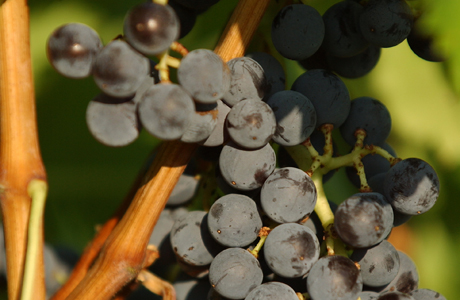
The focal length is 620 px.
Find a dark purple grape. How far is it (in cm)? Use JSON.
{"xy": [411, 186], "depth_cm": 15.2}
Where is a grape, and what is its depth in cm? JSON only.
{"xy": [363, 219], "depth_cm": 14.7}
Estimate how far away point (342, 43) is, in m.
0.167
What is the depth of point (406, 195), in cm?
15.2
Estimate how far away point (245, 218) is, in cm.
15.2
